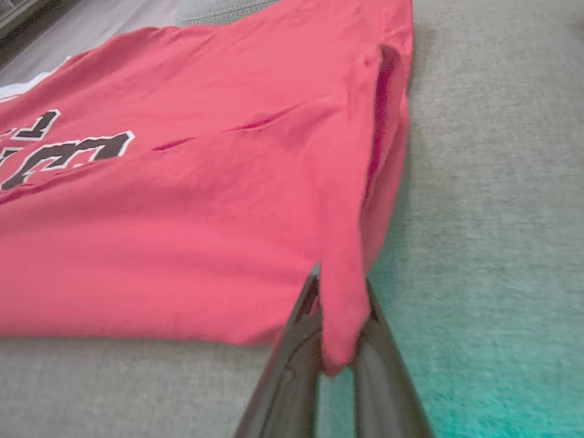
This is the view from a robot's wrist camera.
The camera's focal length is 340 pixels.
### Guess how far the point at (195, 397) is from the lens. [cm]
I'd estimate 9.8 cm.

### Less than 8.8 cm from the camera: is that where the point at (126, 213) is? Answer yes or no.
No.

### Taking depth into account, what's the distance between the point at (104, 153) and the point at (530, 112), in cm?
About 19.1 cm, straight-line.

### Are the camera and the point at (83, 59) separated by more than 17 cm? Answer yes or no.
Yes.

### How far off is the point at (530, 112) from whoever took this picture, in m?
It's 0.123 m away.

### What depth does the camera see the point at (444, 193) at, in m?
It's about 0.113 m away.

